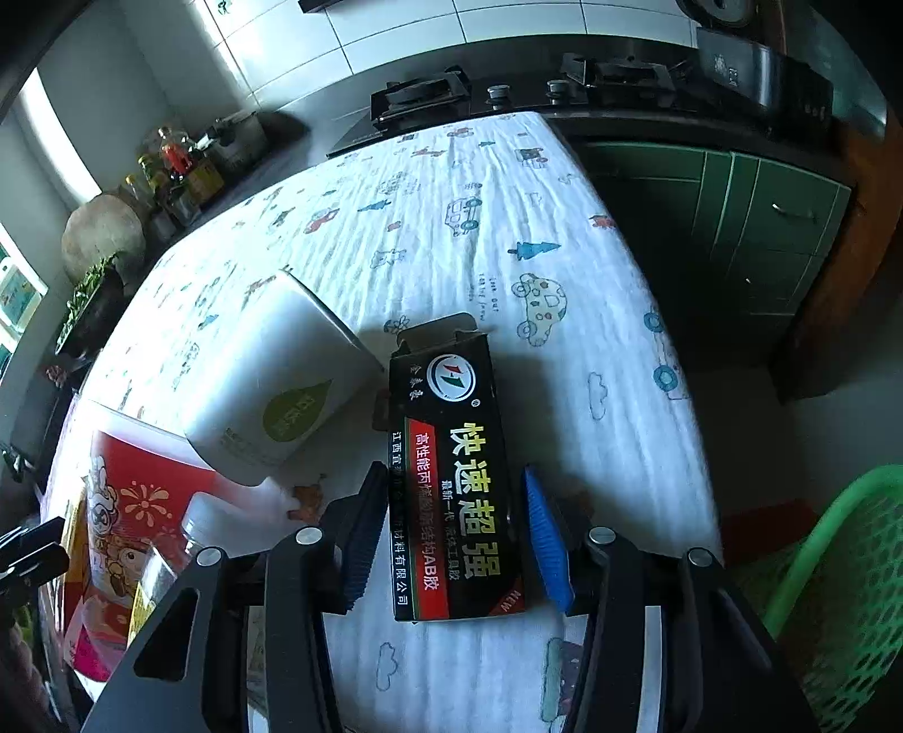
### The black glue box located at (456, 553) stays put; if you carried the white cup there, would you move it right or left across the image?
right

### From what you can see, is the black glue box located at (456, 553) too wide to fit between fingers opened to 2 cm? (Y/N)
Y

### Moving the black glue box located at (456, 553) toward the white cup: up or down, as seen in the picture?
up

